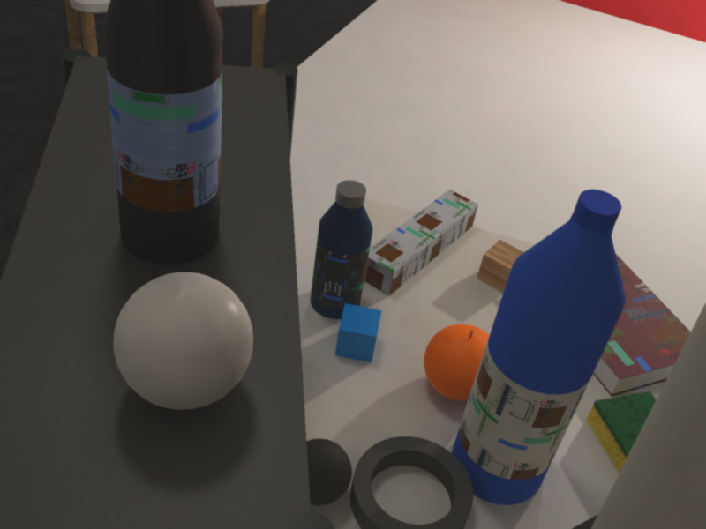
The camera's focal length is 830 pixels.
> Does the ball located at (x=183, y=340) fall at a range of less than 0.8 metres from the camera? Answer in JSON.
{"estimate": true}
> Given the bottle located at (x=542, y=353) and the surface at (x=647, y=301), return the one farther from the camera. Answer in JSON.
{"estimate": "surface at (x=647, y=301)"}
> What's the z-distance of the block located at (x=357, y=332) from the camera? (in metres) No need to be exact. Answer in JSON.
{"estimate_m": 0.83}
